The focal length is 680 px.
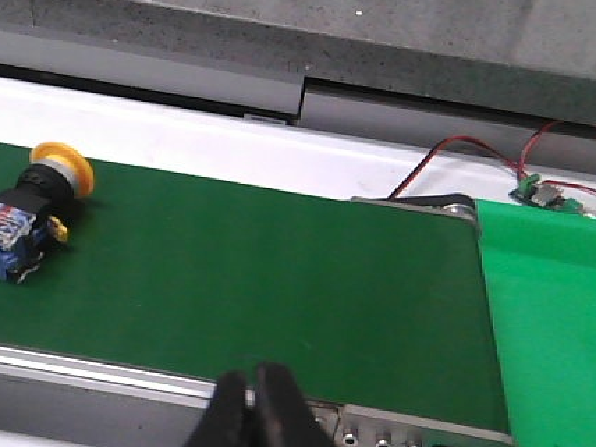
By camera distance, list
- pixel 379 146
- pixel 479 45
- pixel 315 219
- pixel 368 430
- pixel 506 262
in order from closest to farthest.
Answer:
pixel 368 430, pixel 315 219, pixel 506 262, pixel 479 45, pixel 379 146

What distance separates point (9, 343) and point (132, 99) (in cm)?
33.6

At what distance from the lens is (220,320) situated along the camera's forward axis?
0.334 metres

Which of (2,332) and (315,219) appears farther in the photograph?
(315,219)

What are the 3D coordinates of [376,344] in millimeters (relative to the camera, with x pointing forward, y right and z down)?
(337, 38, 59)

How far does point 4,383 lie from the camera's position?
33.4 centimetres

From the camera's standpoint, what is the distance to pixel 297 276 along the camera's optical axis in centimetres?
36.5

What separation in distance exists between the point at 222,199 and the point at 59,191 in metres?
0.095

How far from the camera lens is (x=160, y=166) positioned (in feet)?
1.736

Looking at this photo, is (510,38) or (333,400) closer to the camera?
(333,400)

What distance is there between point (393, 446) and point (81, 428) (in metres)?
0.156

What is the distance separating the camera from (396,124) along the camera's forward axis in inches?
23.48

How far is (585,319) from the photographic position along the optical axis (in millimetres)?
468

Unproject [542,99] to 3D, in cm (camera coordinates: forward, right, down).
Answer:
(54.9, 18.7, -9.5)

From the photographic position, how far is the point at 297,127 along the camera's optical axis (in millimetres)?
607

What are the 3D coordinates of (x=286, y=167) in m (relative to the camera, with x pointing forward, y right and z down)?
(0.554, -0.010, -0.045)

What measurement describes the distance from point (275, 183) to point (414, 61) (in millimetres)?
141

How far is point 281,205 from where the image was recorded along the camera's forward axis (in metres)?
0.408

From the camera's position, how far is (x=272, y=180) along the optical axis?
538mm

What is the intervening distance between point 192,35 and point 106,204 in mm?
207

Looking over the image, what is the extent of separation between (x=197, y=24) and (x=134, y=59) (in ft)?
0.228

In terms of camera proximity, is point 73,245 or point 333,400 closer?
point 333,400

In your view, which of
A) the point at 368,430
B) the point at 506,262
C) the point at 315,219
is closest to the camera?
the point at 368,430
